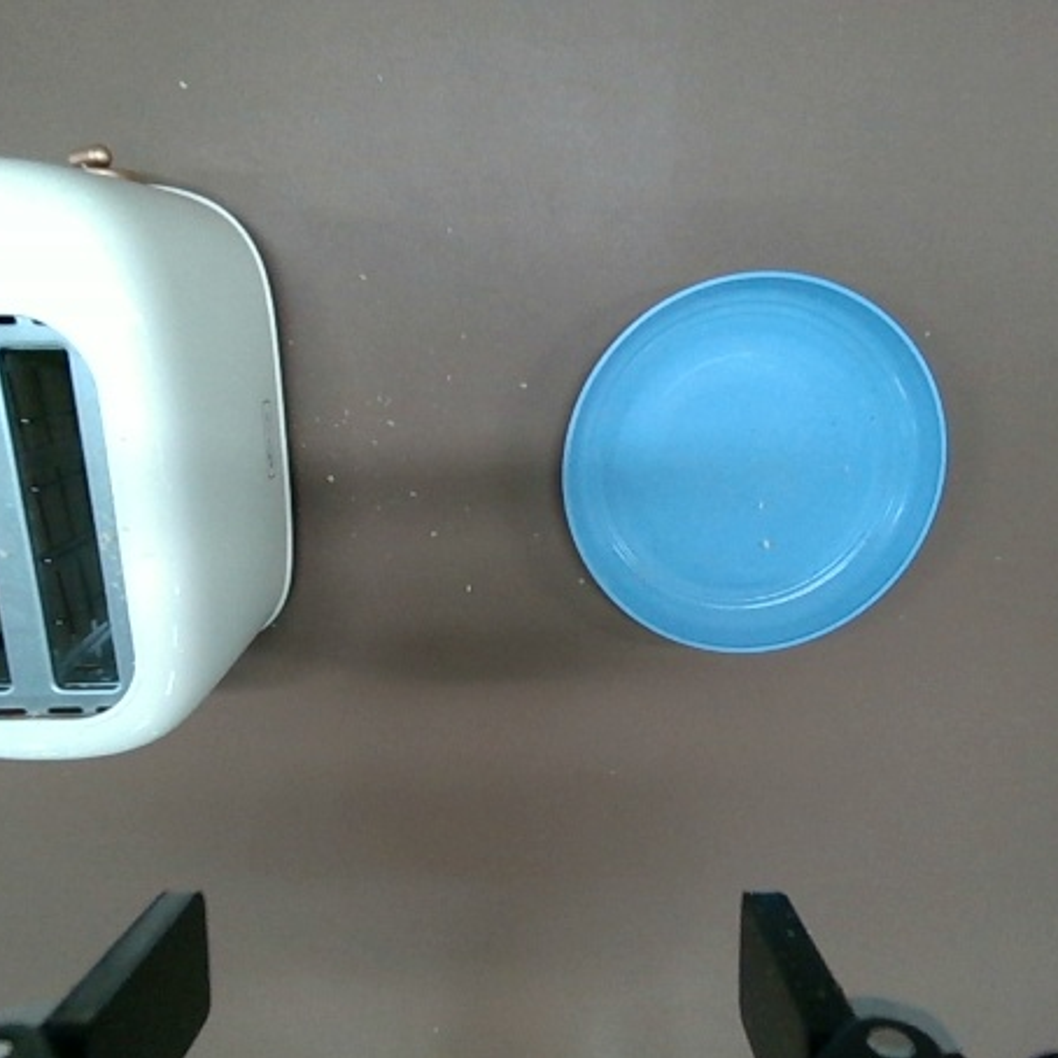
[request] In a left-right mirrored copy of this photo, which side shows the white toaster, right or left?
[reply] Right.
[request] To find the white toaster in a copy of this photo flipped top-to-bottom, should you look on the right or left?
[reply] Left.
